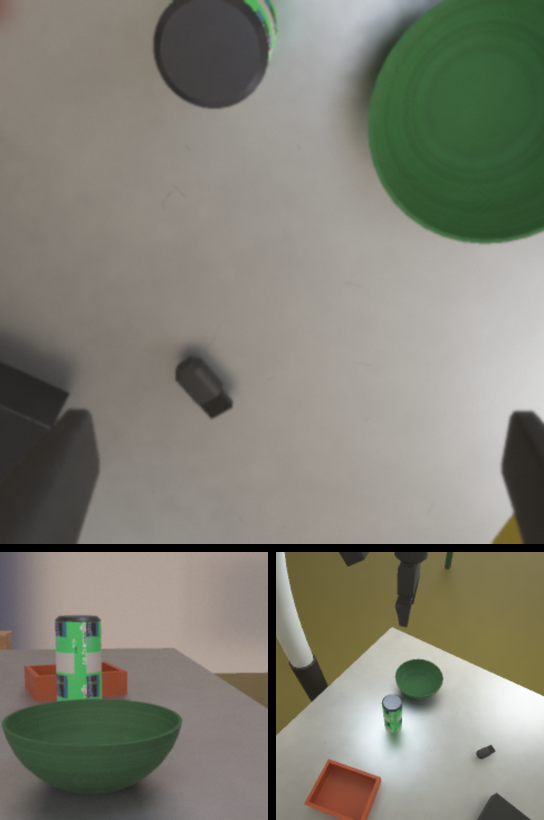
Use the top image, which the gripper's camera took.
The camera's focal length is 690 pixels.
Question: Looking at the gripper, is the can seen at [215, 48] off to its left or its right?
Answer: left

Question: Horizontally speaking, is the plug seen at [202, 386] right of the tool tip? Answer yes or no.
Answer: No

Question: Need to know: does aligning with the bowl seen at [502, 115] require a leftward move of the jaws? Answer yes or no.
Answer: No

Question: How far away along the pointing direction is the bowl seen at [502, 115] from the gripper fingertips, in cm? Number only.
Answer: 36.4

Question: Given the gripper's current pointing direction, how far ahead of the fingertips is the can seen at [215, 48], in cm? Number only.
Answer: 23.8

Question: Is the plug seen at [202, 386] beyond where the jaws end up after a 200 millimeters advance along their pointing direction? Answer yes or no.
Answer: Yes

